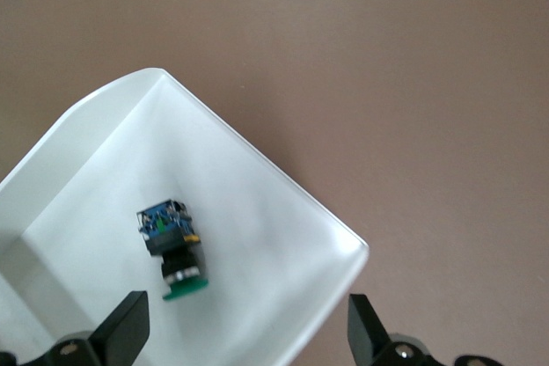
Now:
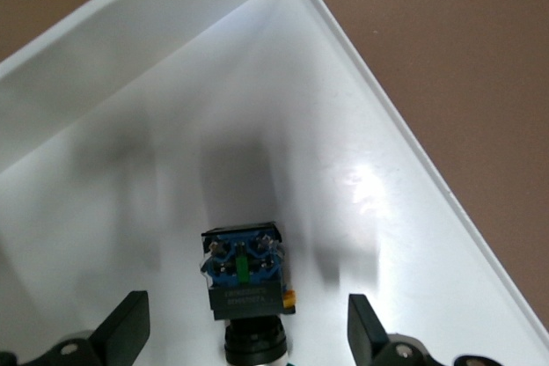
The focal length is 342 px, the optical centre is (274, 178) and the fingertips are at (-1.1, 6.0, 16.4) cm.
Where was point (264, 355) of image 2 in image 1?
[179, 266]
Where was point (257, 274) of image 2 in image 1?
[168, 226]
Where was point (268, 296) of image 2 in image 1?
[175, 236]
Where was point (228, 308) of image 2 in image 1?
[156, 248]
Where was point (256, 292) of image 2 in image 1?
[168, 235]
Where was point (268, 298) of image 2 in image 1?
[176, 237]
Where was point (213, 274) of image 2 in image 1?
[146, 232]
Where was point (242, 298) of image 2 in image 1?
[162, 241]
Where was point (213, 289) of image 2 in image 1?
[147, 239]
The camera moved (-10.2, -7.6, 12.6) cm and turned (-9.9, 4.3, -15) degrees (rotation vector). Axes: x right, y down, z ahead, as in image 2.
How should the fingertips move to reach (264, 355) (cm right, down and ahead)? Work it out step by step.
In image 1: (179, 266)
Lens distortion: small
Without the rotation = (179, 266) rotated by (9.9, -4.3, 15) degrees = (141, 176)
Parallax in y = 176 − 355 = -179 px
Pixels from centre = 176 − 178 = -2 px
Depth = (focal length × move down − pixels from centre × move ahead) / parallax = (342 × (-7.6) − (-2) × 12.6) / (-179) = (-2599.2 − (-25.2)) / (-179) = -2574 / (-179) = 14.4 cm
Right of the camera = (x − centre x) × depth / focal length = (264 − 274) × 14.4 / 342 = -0.4 cm
Down from the camera = (y − centre y) × depth / focal length = (355 − 178) × 14.4 / 342 = 7.5 cm
Offset = (right, down, depth) − fingertips = (-0.4, 7.5, 14.4) − (-1.1, 6.0, 16.4) = (0.7, 1.5, -2.0) cm
Would the fingertips close on that exact spot? maybe
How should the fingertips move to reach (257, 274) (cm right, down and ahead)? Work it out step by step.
In image 1: (168, 226)
Lens distortion: small
Without the rotation = (168, 226) rotated by (9.9, -4.3, 15) degrees = (138, 135)
Parallax in y = 135 − 274 = -139 px
Pixels from centre = 135 − 178 = -43 px
Depth = (focal length × move down − pixels from centre × move ahead) / parallax = (342 × (-7.6) − (-43) × 12.6) / (-139) = (-2599.2 − (-541.8)) / (-139) = -2057.4 / (-139) = 14.8 cm
Right of the camera = (x − centre x) × depth / focal length = (257 − 274) × 14.8 / 342 = -0.7 cm
Down from the camera = (y − centre y) × depth / focal length = (274 − 178) × 14.8 / 342 = 4.2 cm
Offset = (right, down, depth) − fingertips = (-0.7, 4.2, 14.8) − (-1.1, 6.0, 16.4) = (0.4, -1.8, -1.6) cm
Would the fingertips close on that exact spot? no
